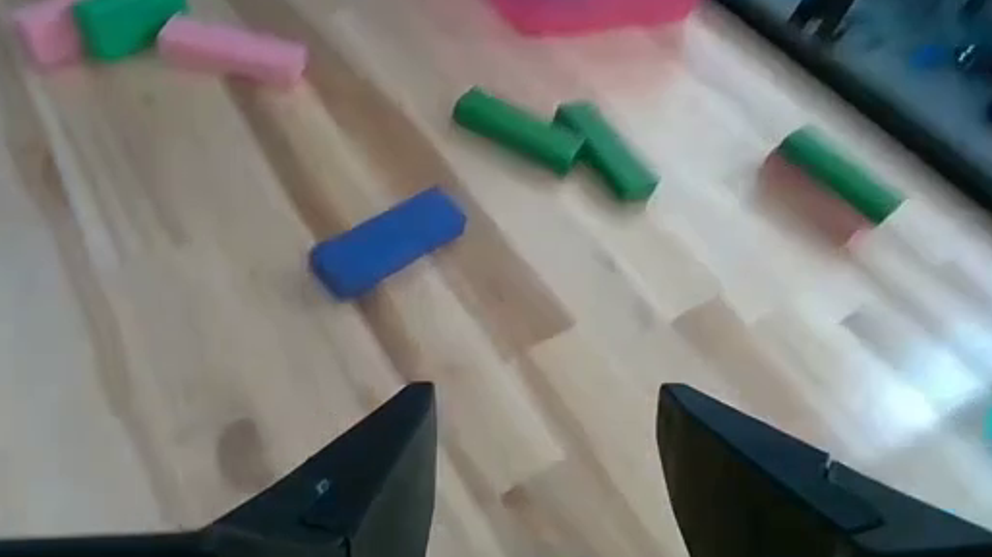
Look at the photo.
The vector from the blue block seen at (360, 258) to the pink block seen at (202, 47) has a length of seventeen centimetres.
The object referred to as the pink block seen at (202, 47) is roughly eight centimetres long.
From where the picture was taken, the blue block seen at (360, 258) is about twenty-eight centimetres away.
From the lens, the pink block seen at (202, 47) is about thirty-four centimetres away.
